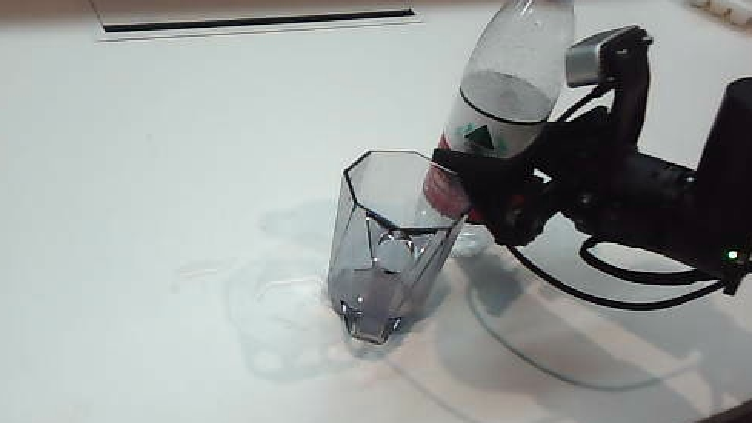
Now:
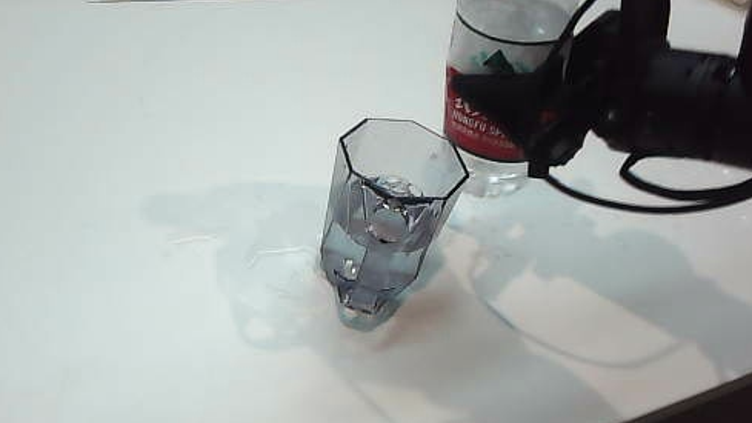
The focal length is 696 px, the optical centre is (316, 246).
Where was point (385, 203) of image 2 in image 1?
[389, 235]
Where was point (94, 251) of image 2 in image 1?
[105, 286]
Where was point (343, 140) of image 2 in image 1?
[347, 173]
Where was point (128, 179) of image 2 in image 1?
[137, 214]
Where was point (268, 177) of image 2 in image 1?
[275, 209]
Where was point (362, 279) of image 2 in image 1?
[368, 309]
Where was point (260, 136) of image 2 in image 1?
[266, 168]
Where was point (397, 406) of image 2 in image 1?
out of view
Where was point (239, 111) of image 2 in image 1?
[245, 144]
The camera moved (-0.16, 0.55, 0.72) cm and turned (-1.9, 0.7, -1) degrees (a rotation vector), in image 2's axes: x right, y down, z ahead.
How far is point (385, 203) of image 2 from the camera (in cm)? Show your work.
In image 1: (389, 235)
Lens distortion: small
With the camera's turn undone = (389, 235) rotated by (1.9, -0.7, 1) degrees = (381, 213)
Parallax in y = 213 − 203 = 10 px
Pixels from centre = 213 − 246 = -33 px
Depth = (focal length × move down − pixels from centre × move ahead) ÷ parallax = (696 × 0.55 − (-33) × 0.72) ÷ 10 = (382.8 − (-23.76)) ÷ 10 = 406.56 ÷ 10 = 40.7 cm
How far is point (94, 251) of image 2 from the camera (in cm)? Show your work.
In image 1: (105, 286)
Lens distortion: small
With the camera's turn undone = (105, 286) rotated by (1.9, -0.7, 1) degrees = (95, 259)
Parallax in y = 259 − 251 = 8 px, too small to triangulate
Estimated depth ≈ 46.4 cm
